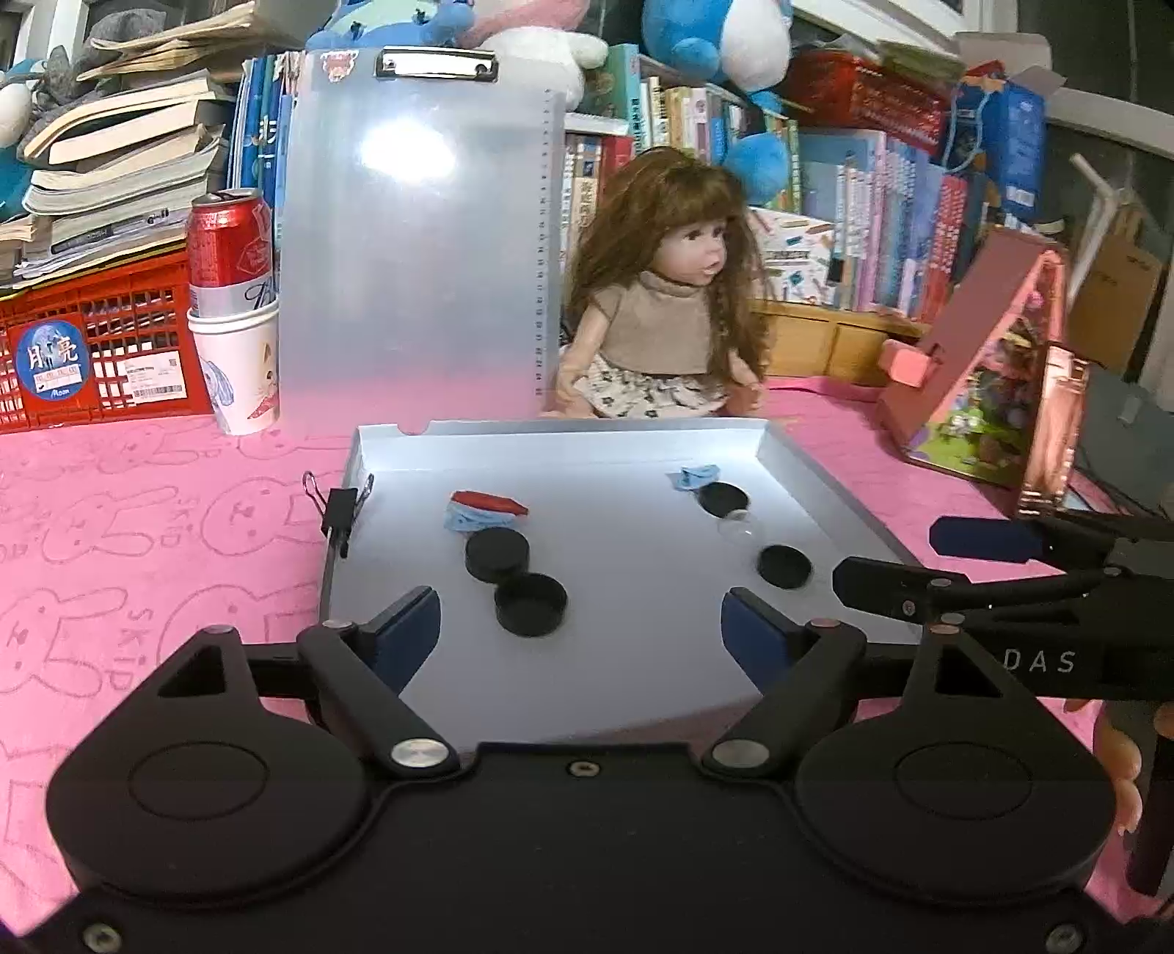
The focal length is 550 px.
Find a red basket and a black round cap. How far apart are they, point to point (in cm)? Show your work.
Red basket: pixel (128, 312), depth ≈ 33.0 cm
Black round cap: pixel (495, 555), depth ≈ 27.2 cm
Offset across the image ≈ 38.1 cm
Depth offset = 33.0 - 27.2 = 5.8 cm
Distance = √(offset across the image² + depth offset²) = √(38.1² + 5.8²) = 38.5 cm
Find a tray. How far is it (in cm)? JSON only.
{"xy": [637, 660], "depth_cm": 23.8}
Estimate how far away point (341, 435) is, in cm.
38.3
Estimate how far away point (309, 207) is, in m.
0.349
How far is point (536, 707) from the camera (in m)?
0.210
